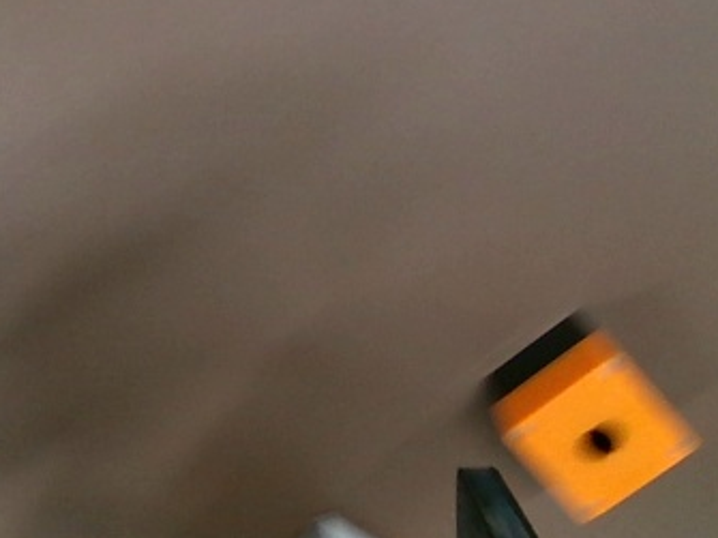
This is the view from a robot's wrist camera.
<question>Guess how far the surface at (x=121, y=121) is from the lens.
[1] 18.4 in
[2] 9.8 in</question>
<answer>1</answer>
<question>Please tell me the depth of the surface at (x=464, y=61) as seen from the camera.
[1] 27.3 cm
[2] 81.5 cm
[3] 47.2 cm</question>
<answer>3</answer>
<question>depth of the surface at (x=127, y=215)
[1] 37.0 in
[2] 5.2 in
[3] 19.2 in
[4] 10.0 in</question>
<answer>3</answer>
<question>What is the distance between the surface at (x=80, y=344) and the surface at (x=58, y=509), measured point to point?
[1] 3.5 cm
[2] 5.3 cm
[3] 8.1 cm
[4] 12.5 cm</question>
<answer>4</answer>
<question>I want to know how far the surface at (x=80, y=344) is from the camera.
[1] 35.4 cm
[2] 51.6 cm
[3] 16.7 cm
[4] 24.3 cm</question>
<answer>2</answer>
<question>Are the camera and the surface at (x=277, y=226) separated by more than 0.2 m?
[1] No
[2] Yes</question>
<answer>2</answer>
